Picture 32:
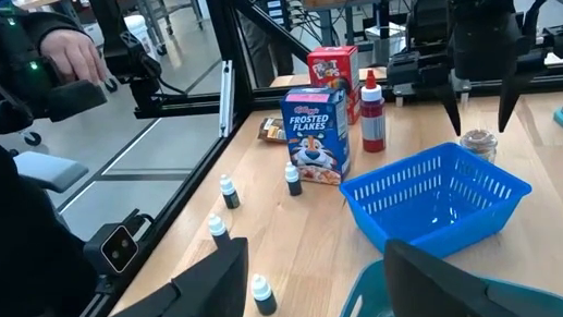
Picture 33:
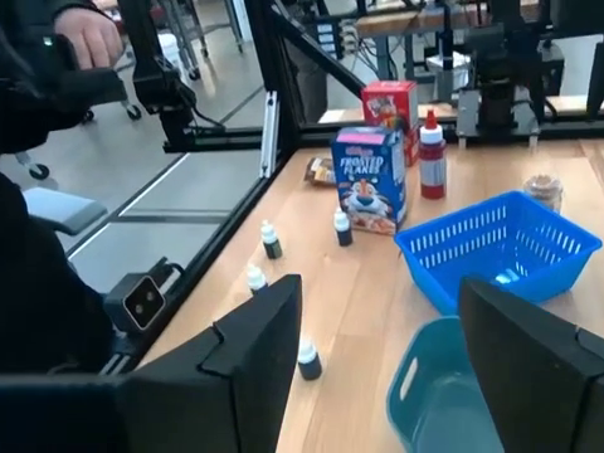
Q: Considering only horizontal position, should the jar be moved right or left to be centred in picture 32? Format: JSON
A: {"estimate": "left"}
